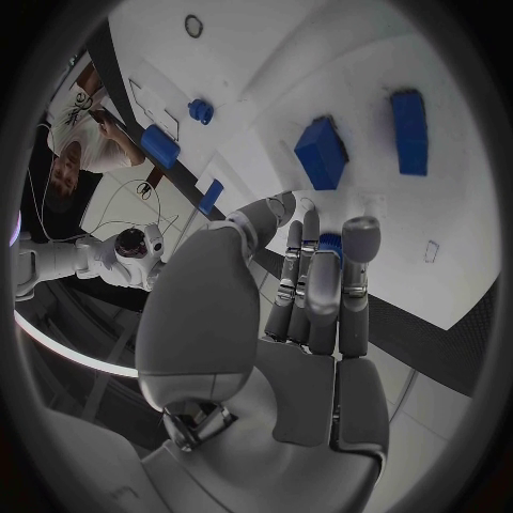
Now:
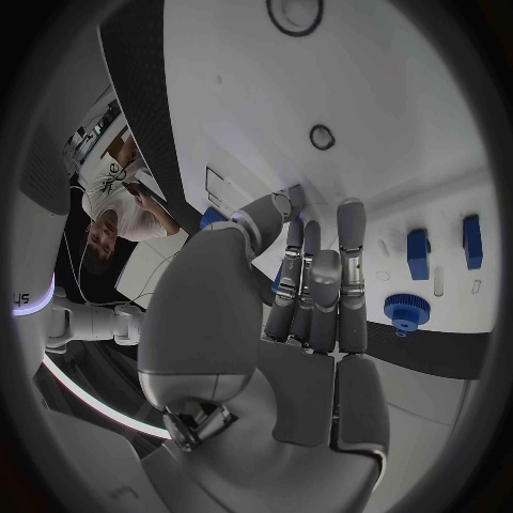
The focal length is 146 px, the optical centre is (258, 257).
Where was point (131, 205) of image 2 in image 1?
[96, 134]
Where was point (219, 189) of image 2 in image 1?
[146, 100]
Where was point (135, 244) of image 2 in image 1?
[99, 176]
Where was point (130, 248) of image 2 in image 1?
[95, 181]
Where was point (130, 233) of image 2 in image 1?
[94, 164]
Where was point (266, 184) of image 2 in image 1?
[180, 90]
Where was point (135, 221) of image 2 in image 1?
[98, 151]
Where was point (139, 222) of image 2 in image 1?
[103, 152]
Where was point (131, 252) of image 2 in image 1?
[96, 186]
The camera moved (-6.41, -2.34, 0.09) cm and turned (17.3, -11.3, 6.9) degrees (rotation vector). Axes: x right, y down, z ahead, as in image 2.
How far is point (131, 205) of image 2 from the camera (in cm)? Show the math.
Same point in image 1: (96, 134)
Lens distortion: too large to triangulate
Estimated depth: about 64.0 cm
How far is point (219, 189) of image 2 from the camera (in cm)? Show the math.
Same point in image 1: (146, 100)
Lens distortion: too large to triangulate
Estimated depth: about 13.6 cm
